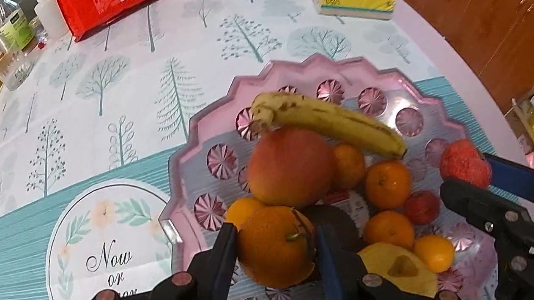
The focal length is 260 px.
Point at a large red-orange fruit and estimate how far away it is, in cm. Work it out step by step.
Location: (290, 167)
Edges: (248, 162), (335, 172)
Size in the image = sqrt((335 - 248)^2 + (172 - 162)^2) = 88 px
True size ≈ 6.5 cm
Depth = focal length * true size / size in the image = 260 * 6.5 / 88 = 19.2 cm
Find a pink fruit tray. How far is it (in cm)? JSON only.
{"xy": [207, 137], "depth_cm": 19.7}
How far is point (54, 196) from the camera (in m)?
0.23
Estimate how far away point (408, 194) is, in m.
0.20
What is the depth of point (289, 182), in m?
0.18
